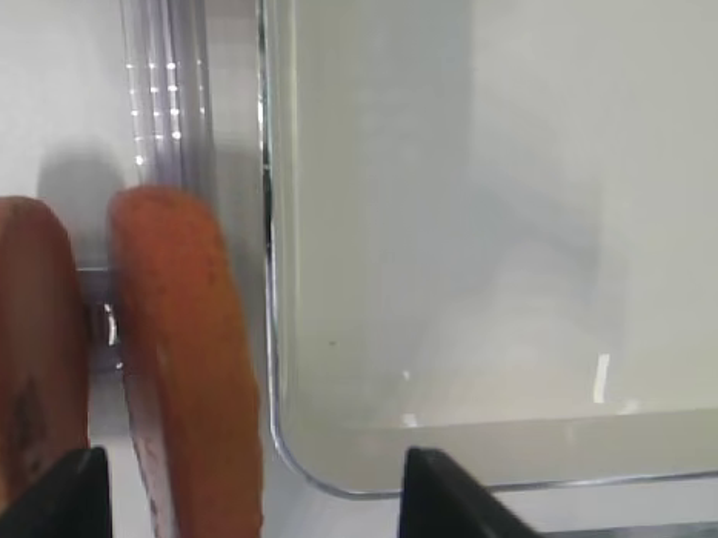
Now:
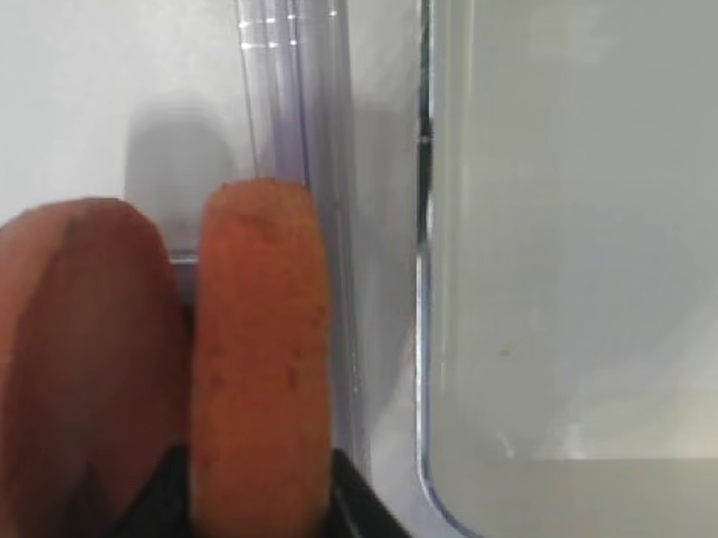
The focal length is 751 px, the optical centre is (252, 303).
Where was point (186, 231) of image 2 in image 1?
[87, 246]
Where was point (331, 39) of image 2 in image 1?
[198, 102]
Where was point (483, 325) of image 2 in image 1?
[315, 321]
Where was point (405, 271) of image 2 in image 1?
[256, 278]
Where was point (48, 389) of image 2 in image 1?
[7, 309]
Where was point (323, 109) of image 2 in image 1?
[193, 153]
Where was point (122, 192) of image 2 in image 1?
hidden
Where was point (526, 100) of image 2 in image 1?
[336, 151]
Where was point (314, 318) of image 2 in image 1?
[200, 250]
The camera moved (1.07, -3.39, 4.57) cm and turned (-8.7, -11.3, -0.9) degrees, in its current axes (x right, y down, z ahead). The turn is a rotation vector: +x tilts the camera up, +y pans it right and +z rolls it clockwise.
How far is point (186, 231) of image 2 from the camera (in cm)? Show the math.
Match in image 1: (87, 246)
Lens distortion: small
With the camera's turn undone = (87, 246) rotated by (8.7, 11.3, 0.9) degrees = (238, 130)
Shift in y = 130 - 231 = -101 px
Pixels from centre = 130 - 303 = -173 px
Depth = (focal length * move down - pixels from centre * move ahead) / shift = (751 * (-3.39) - (-173) * 4.57) / (-101) = (-2545.89 - (-790.61)) / (-101) = -1755.28 / (-101) = 17.4 cm
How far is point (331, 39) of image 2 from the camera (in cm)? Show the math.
Match in image 1: (198, 102)
Lens distortion: small
With the camera's turn undone = (198, 102) rotated by (8.7, 11.3, 0.9) degrees = (352, -28)
Shift in y = -28 - 39 = -67 px
Pixels from centre = -28 - 303 = -331 px
Depth = (focal length * move down - pixels from centre * move ahead) / shift = (751 * (-3.39) - (-331) * 4.57) / (-67) = (-2545.89 - (-1512.67)) / (-67) = -1033.22 / (-67) = 15.4 cm
